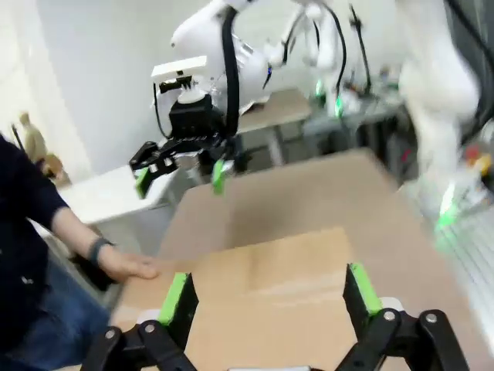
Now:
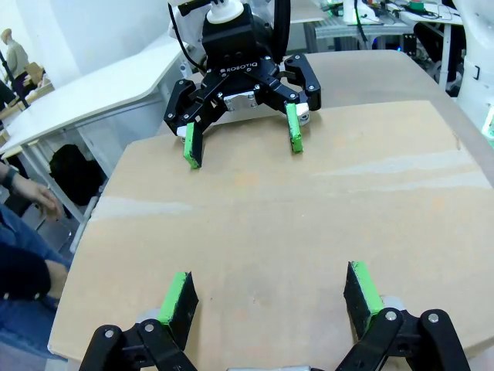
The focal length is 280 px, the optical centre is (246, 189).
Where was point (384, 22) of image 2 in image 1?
[366, 109]
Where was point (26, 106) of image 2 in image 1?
hidden
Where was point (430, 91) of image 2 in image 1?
[377, 196]
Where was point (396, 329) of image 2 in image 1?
on the gripper
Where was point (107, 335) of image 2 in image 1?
on the gripper
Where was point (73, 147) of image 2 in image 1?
hidden
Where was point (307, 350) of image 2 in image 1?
out of view
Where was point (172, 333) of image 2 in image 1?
on the gripper
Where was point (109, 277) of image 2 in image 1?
hidden
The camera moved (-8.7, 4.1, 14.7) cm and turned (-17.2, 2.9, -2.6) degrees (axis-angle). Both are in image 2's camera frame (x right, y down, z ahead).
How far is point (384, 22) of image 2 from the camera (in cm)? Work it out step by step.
In image 1: (366, 109)
Lens distortion: too large to triangulate
Depth by eye ≈ 126.4 cm
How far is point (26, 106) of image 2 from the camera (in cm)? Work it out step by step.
In image 1: hidden, so can't triangulate
Depth by eye ≈ 125.8 cm
